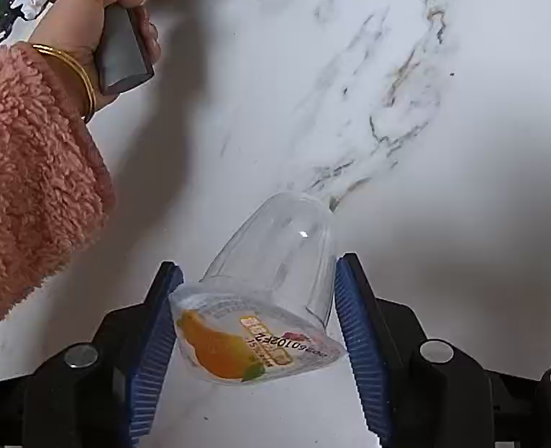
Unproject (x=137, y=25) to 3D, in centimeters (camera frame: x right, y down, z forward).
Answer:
(-8.8, -12.3, 24.9)

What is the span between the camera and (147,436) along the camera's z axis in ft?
0.820

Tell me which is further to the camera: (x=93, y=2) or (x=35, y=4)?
(x=35, y=4)

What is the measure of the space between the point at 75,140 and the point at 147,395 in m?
0.144

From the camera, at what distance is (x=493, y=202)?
0.676 ft

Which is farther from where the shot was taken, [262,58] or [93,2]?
[262,58]

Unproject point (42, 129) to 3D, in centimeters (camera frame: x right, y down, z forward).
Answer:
(-10.6, -4.1, 17.8)

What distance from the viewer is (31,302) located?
1.104 ft

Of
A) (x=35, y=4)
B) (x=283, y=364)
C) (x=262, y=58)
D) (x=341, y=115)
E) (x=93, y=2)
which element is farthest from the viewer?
(x=35, y=4)

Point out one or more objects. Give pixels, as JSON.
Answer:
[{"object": "clear jelly cup", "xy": [275, 298]}]

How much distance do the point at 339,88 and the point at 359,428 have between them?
19.8 cm

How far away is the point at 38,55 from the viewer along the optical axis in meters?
0.177

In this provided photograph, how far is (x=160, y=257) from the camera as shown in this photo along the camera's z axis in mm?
288

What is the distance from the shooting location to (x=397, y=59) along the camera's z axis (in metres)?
0.254

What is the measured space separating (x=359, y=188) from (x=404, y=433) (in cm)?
18.1

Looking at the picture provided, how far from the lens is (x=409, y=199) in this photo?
22.7 cm

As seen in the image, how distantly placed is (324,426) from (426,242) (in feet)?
0.352

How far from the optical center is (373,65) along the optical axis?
0.261m
